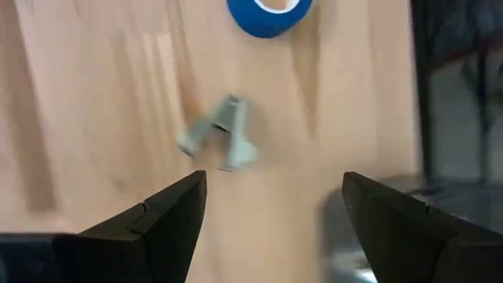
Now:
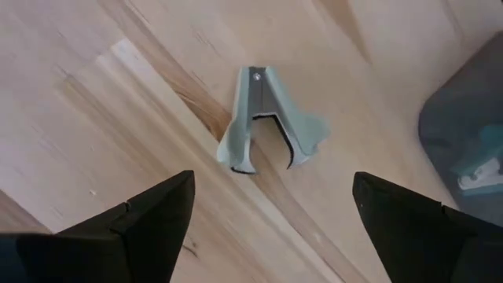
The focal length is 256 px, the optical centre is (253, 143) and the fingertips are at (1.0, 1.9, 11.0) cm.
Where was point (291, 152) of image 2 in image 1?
[226, 160]
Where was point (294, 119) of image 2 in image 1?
[238, 140]
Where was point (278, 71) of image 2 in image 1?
[249, 108]
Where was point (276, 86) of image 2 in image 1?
[240, 116]
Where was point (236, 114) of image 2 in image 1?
[206, 115]
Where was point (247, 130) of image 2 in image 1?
[206, 130]
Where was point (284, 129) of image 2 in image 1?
[230, 143]
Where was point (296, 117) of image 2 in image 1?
[240, 140]
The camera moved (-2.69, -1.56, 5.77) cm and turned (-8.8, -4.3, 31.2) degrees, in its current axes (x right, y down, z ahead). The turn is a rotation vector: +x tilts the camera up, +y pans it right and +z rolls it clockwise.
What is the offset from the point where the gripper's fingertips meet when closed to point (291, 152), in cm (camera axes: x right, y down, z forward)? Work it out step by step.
Same point in image 1: (226, 160)
Lens distortion: small
With the camera's turn undone = (226, 160) rotated by (8.8, 4.3, -31.2) degrees = (247, 129)
Disparity in x = 247 - 291 = -44 px
Pixels from centre = 247 - 253 = -6 px
Depth = (focal length × move right - pixels from centre × move ahead) / disparity = (256 × (-2.69) - (-6) × 5.77) / (-44) = (-688.64 - (-34.62)) / (-44) = -654.02 / (-44) = 14.9 cm
Right of the camera = (x - centre x) × depth / focal length = (291 - 253) × 14.9 / 256 = 2.2 cm
Down from the camera = (y - centre y) × depth / focal length = (152 - 143) × 14.9 / 256 = 0.5 cm
From the fingertips = (right, down, depth) - fingertips = (2.2, 0.5, 14.9) - (1.0, 1.9, 11.0) = (1.2, -1.4, 3.9) cm
Between the fingers? no
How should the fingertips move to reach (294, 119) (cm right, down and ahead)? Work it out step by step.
Same point in image 1: (238, 140)
Lens distortion: small
With the camera's turn undone = (238, 140) rotated by (8.8, 4.3, -31.2) degrees = (246, 105)
Disparity in x = 246 - 294 = -48 px
Pixels from centre = 246 - 253 = -7 px
Depth = (focal length × move right - pixels from centre × move ahead) / disparity = (256 × (-2.69) - (-7) × 5.77) / (-48) = (-688.64 - (-40.39)) / (-48) = -648.25 / (-48) = 13.5 cm
Right of the camera = (x - centre x) × depth / focal length = (294 - 253) × 13.5 / 256 = 2.2 cm
Down from the camera = (y - centre y) × depth / focal length = (119 - 143) × 13.5 / 256 = -1.3 cm
From the fingertips = (right, down, depth) - fingertips = (2.2, -1.3, 13.5) - (1.0, 1.9, 11.0) = (1.2, -3.2, 2.5) cm
Between the fingers? no
